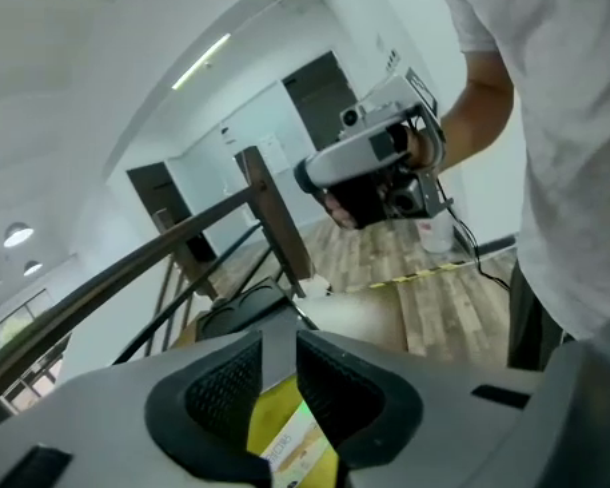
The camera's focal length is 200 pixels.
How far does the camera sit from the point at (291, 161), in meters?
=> The depth is 3.825 meters.
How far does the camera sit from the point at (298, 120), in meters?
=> The depth is 3.418 meters.
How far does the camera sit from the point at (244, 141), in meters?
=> The depth is 3.768 meters.
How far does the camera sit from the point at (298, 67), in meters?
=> The depth is 2.894 meters.
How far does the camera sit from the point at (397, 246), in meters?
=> The depth is 2.141 meters.
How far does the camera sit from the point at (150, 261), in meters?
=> The depth is 0.681 meters.
